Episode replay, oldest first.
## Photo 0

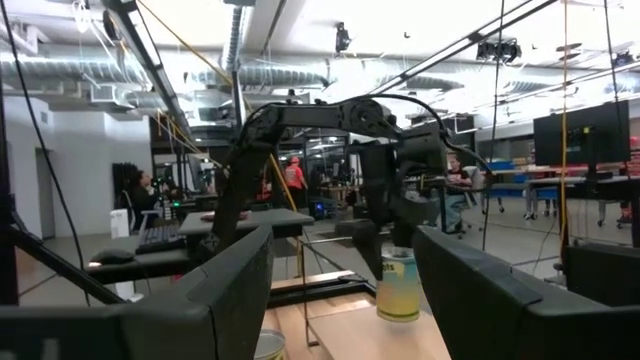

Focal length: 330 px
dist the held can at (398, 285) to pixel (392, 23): 3.98 m
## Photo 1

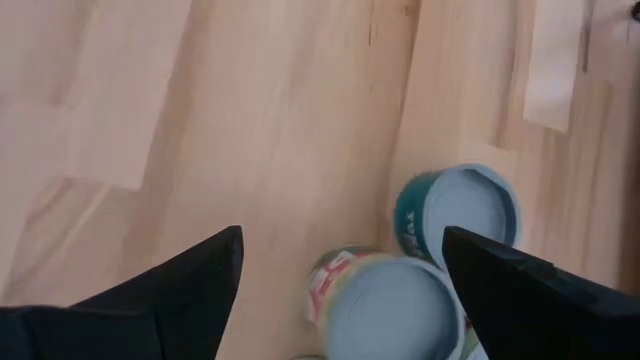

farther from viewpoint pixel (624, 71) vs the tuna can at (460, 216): Pixel (624, 71)
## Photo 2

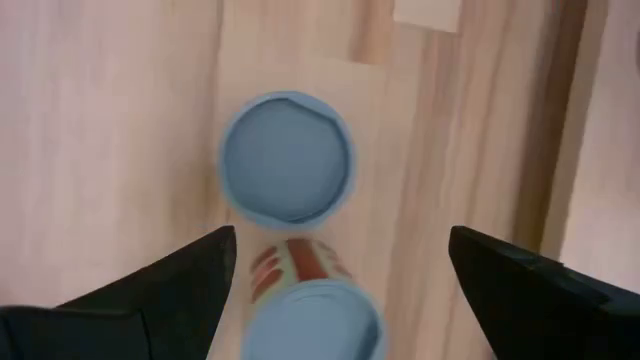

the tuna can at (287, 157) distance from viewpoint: 0.16 m
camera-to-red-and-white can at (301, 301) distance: 0.14 m
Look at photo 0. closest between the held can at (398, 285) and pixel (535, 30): The held can at (398, 285)
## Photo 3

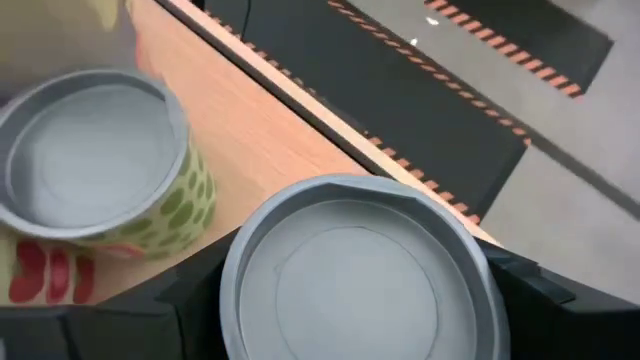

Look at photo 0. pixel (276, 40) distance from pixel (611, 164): 3.58 m
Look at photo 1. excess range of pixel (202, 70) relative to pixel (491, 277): 0.10 m
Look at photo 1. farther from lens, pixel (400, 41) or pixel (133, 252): Pixel (400, 41)
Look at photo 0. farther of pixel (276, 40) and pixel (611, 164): Pixel (276, 40)
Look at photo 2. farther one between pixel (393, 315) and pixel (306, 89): Pixel (393, 315)
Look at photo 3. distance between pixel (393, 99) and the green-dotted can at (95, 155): 1.25 m
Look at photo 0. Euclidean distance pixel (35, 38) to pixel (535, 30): 5.82 m
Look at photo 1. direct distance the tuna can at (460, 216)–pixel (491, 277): 0.11 m
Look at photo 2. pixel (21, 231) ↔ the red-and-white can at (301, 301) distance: 0.14 m
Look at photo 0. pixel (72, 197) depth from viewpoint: 4.82 m
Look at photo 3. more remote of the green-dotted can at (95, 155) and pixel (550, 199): Pixel (550, 199)
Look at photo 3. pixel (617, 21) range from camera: 1.56 m
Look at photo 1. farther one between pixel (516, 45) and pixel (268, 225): Pixel (516, 45)
